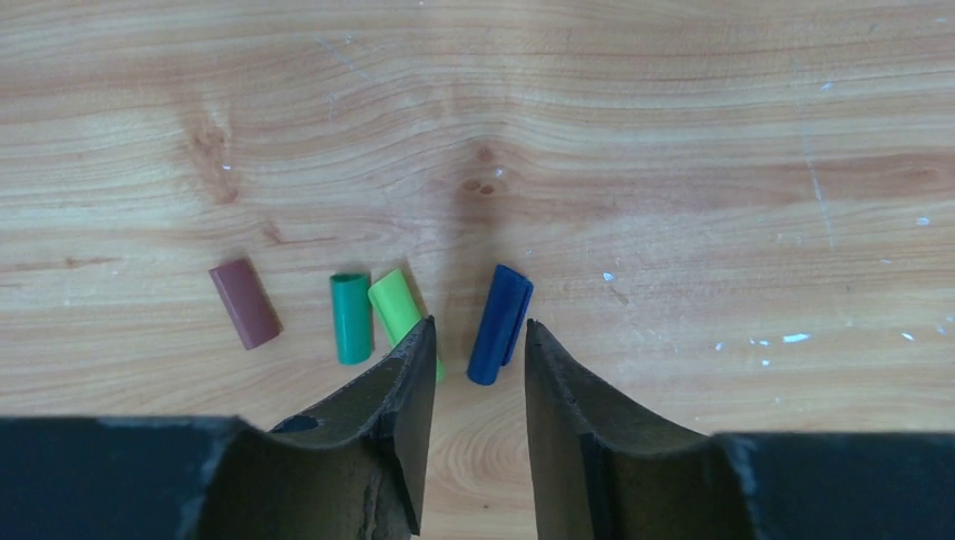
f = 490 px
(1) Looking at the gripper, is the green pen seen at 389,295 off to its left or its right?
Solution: Left
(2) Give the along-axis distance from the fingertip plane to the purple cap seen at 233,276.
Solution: 0.023 m
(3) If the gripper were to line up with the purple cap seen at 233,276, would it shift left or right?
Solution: Left
